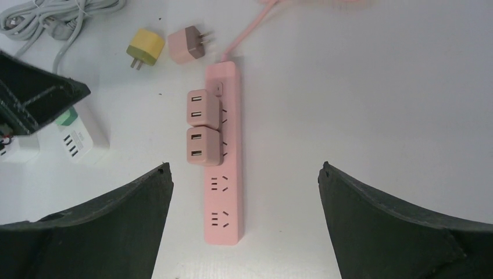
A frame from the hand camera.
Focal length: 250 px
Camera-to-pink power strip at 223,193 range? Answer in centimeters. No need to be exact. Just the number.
30

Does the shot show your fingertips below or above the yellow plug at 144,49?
Below.

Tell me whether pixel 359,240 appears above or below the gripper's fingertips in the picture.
Below.

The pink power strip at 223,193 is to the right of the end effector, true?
No.

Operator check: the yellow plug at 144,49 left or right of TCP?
left

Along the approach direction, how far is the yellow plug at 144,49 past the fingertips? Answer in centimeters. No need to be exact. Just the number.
26

